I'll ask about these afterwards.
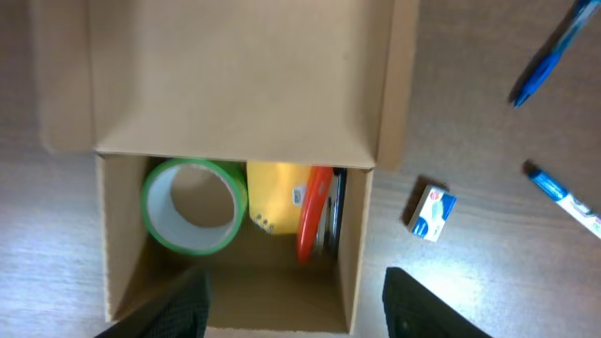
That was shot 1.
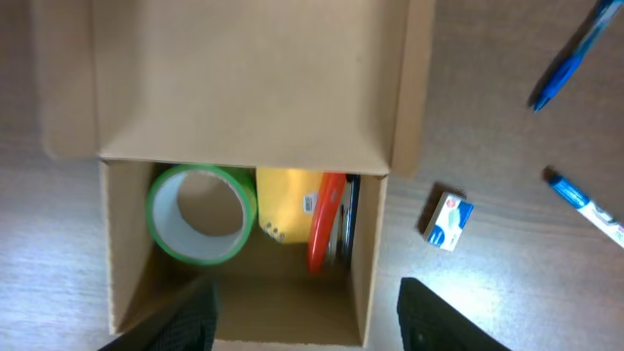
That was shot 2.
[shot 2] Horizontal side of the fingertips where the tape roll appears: left
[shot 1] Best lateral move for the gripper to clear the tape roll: right.
